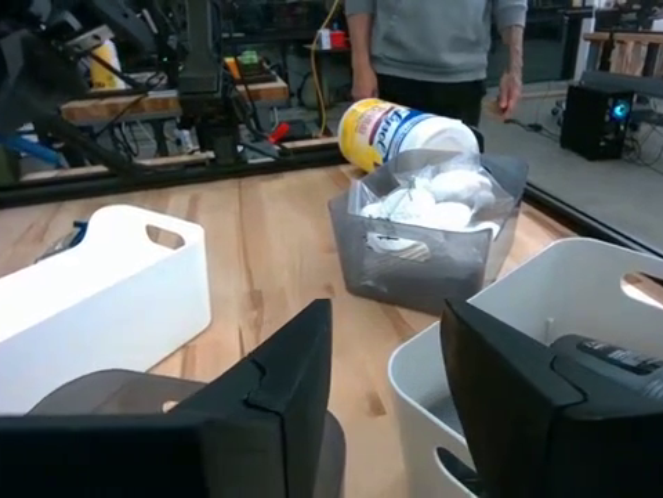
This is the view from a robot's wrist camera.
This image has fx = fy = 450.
Still short of the white bin seen at column 558, row 298 after the jaws advance 90 millimetres straight ahead?
Answer: Yes.
Right or left: which way to slide the gripper toward the white bin seen at column 558, row 298?
Answer: Right.
